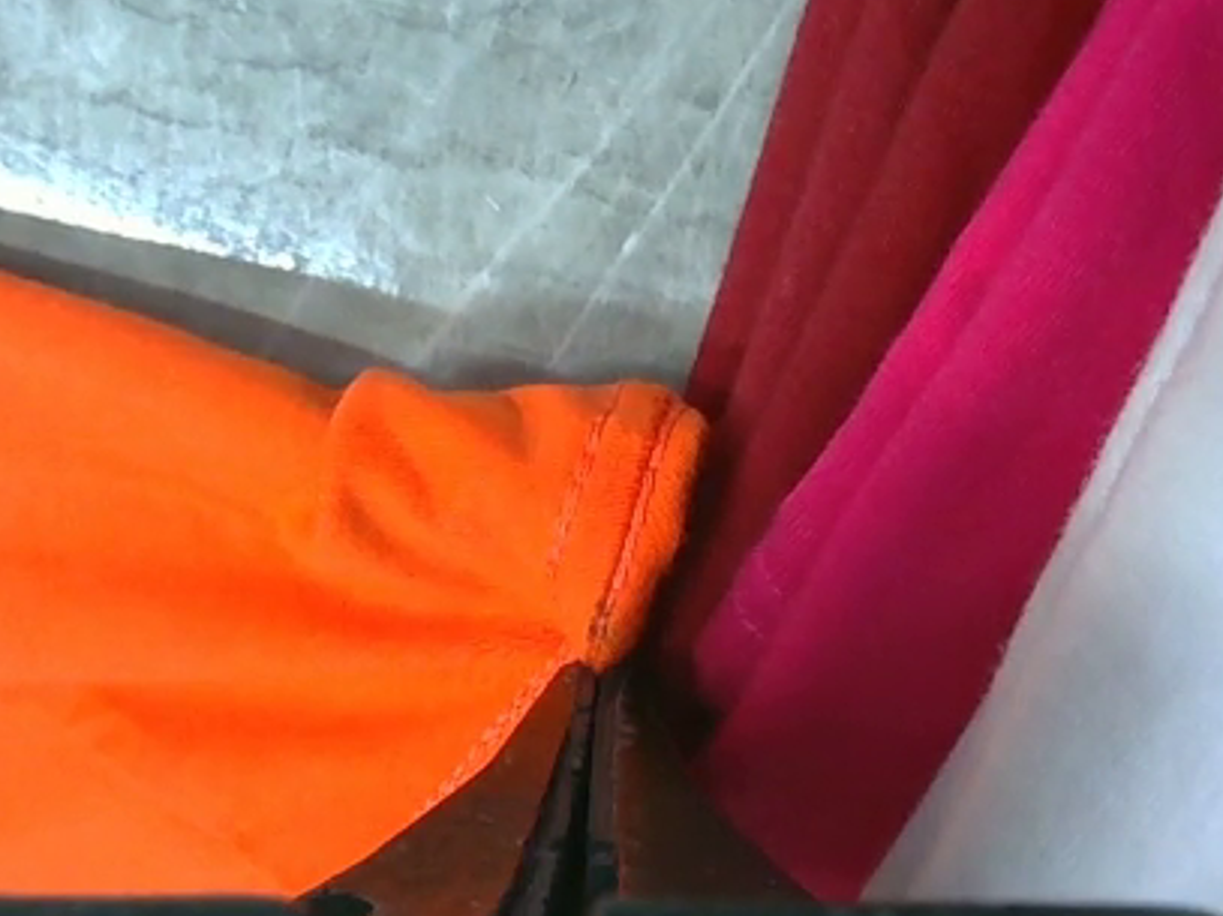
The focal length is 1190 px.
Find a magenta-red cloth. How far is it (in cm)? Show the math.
Pixel: (854, 641)
Endpoints: (942, 273), (1127, 386)
Size in the image = sqrt((1127 - 942)^2 + (386 - 273)^2) = 217 px
Actual size ≈ 2.0 cm
Distance = focal length * actual size / size in the image = 1190 * 2.0 / 217 = 11.0 cm
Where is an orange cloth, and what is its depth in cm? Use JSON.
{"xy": [55, 599], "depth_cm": 16.3}
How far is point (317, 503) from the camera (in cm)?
14.6
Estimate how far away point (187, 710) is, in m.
0.163
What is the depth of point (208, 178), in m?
0.145
